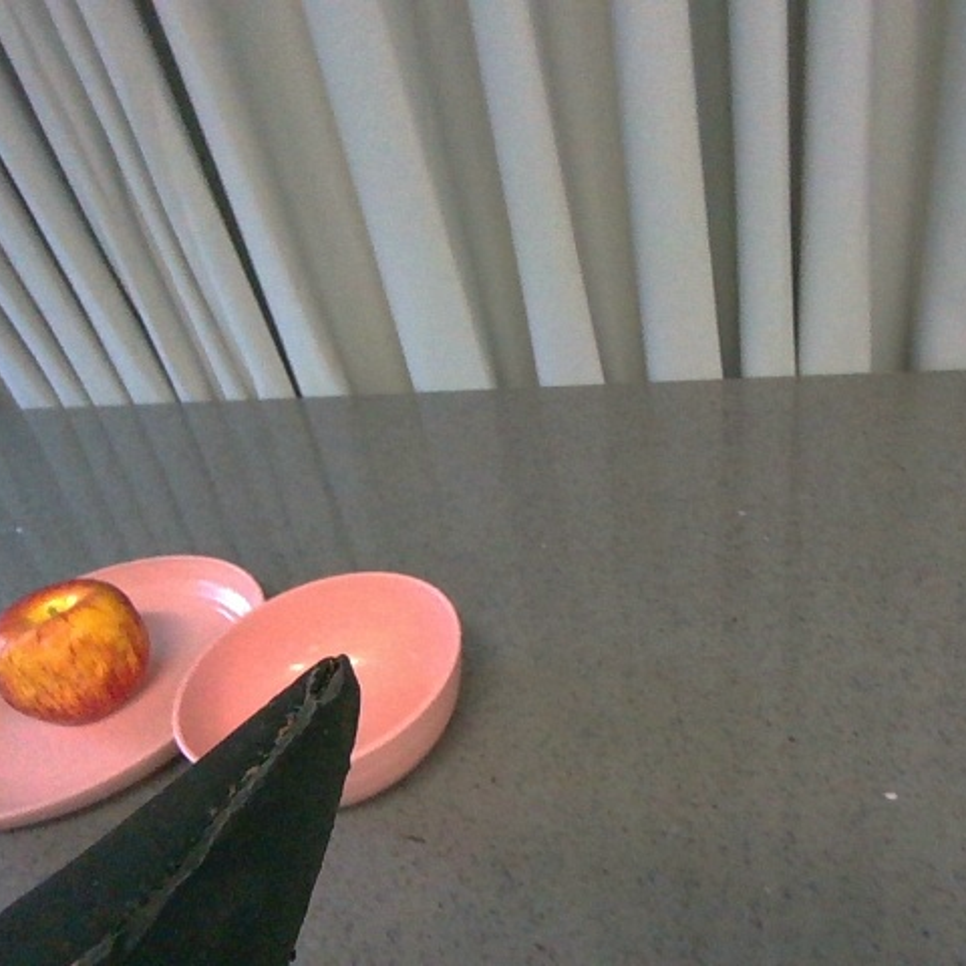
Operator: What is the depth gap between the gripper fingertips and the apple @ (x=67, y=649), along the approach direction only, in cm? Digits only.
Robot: 23
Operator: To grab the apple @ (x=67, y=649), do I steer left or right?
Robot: left
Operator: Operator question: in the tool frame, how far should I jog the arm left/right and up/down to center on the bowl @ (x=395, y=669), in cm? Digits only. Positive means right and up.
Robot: [-11, -22]
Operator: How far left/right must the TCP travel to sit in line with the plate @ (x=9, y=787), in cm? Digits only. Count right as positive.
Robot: -30
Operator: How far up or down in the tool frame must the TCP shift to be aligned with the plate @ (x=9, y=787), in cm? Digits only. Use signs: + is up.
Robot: -26
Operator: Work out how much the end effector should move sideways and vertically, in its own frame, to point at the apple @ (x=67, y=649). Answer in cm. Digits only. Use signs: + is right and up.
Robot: [-27, -20]
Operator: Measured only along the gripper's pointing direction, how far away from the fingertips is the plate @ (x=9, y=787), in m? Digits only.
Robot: 0.19
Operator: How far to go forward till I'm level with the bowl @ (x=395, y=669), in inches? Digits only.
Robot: 10
